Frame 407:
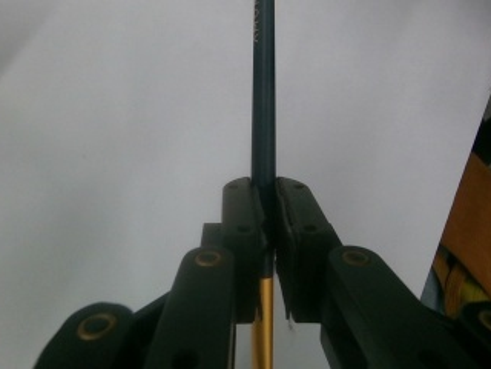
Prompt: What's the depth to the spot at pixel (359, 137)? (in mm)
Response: 237

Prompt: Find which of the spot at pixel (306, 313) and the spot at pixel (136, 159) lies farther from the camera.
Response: spot at pixel (136, 159)

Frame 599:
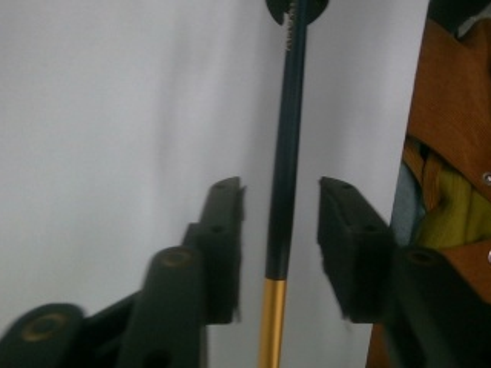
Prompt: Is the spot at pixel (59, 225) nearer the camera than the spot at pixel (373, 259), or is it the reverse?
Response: spot at pixel (373, 259)

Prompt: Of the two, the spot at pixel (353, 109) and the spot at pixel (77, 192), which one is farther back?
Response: spot at pixel (353, 109)

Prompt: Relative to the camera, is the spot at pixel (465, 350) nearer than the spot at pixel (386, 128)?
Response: Yes.

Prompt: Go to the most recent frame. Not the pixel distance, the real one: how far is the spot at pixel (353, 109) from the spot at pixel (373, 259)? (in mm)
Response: 122

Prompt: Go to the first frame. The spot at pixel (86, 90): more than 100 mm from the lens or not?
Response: Yes.

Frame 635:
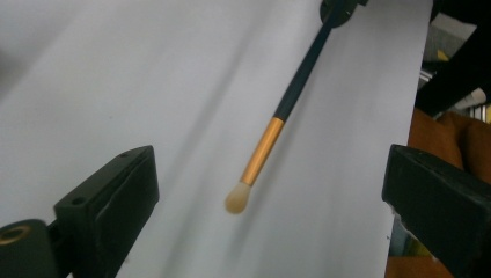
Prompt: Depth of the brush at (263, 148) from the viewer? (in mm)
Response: 118

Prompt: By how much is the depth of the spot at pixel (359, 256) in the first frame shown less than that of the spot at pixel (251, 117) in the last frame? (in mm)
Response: 137

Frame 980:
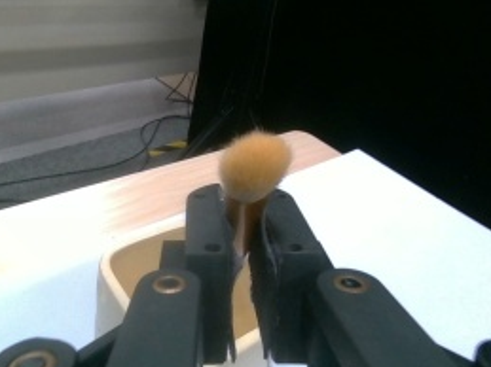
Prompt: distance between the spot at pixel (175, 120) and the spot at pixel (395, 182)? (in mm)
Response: 1584

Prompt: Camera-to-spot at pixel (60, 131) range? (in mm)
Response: 1629

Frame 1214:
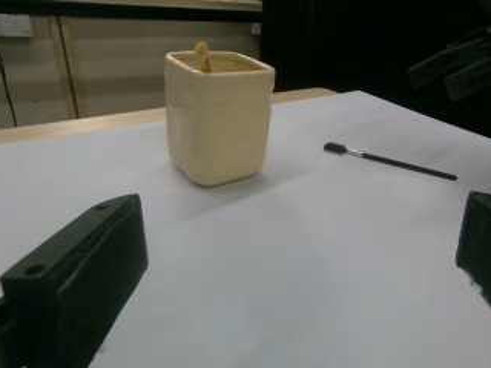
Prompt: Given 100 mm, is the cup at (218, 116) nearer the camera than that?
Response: No.

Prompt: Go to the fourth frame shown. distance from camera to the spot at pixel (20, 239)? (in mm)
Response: 351

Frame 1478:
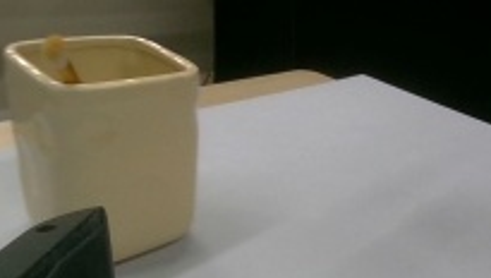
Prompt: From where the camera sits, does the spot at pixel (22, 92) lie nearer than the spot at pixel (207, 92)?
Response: Yes.

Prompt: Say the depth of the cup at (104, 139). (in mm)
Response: 260

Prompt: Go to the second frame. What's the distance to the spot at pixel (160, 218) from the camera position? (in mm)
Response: 150

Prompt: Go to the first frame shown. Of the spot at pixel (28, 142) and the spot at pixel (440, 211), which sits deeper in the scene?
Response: spot at pixel (440, 211)

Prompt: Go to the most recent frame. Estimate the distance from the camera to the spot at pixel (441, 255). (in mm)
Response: 333

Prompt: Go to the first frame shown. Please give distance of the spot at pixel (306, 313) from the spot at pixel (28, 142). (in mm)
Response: 186

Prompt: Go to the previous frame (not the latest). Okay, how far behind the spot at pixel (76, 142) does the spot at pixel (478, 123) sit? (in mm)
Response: 626

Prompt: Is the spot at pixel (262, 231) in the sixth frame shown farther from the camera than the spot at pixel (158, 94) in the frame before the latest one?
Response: No.

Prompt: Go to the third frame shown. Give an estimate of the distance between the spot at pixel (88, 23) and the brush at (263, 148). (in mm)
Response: 183

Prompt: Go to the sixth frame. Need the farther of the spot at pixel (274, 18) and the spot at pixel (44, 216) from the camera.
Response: spot at pixel (274, 18)

